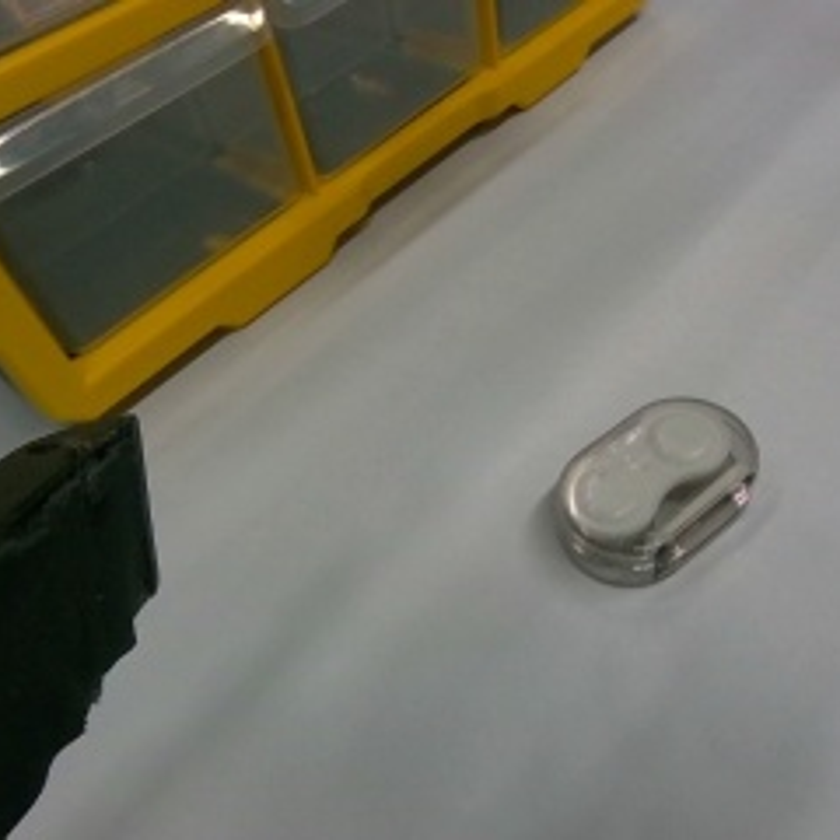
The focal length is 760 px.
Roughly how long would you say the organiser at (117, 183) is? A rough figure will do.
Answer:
11 cm
